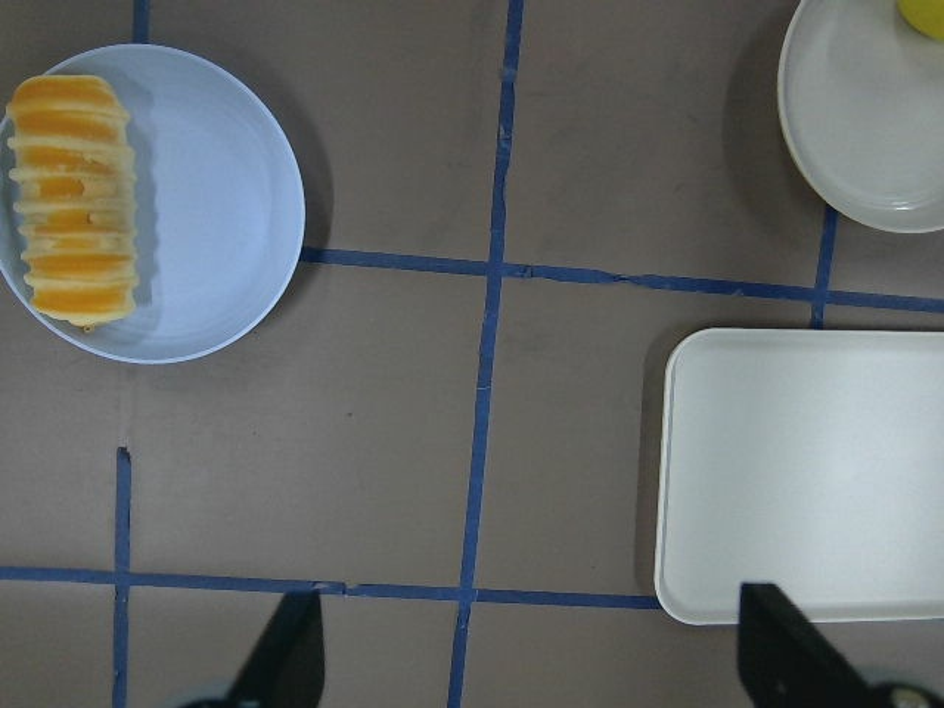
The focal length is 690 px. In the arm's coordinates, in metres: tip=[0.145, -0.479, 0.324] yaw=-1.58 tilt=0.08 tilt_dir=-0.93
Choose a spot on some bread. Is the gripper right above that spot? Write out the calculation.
Bread: at (74, 173)
Spot straight below the gripper: (463, 407)
Gap right in the picture ≈ -0.231 m
Gap up in the picture ≈ 0.157 m
Picture right, in the arm's axes = (cos(yaw), sin(yaw)) = (cos(-1.58), sin(-1.58)) = (-0.009, -1.000)
Picture up, in the arm's axes = (-sin(yaw), cos(yaw)) = (1.000, -0.009)
Move = gap right * picture right + gap up * picture up = -0.231 * (-0.009, -1.000) + 0.157 * (1.000, -0.009) = (0.159, 0.230) m
Target = tip + move = (0.145, -0.479) + (0.159, 0.230) = (0.304, -0.249) m
Distance to move = sqrt(0.159^2 + 0.230^2) = 0.280 m
Lined up (within 0.02 m)? 0.280 >= 0.02, so no
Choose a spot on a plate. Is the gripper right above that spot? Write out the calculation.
Plate: at (217, 191)
Spot straight below the gripper: (463, 407)
Gap right in the picture ≈ -0.161 m
Gap up in the picture ≈ 0.154 m
Picture right, in the arm's axes = (cos(yaw), sin(yaw)) = (cos(-1.58), sin(-1.58)) = (-0.009, -1.000)
Picture up, in the arm's axes = (-sin(yaw), cos(yaw)) = (1.000, -0.009)
Move = gap right * picture right + gap up * picture up = -0.161 * (-0.009, -1.000) + 0.154 * (1.000, -0.009) = (0.155, 0.160) m
Target = tip + move = (0.145, -0.479) + (0.155, 0.160) = (0.300, -0.319) m
Distance to move = sqrt(0.155^2 + 0.160^2) = 0.223 m
Lined up (within 0.02 m)? 0.223 >= 0.02, so no
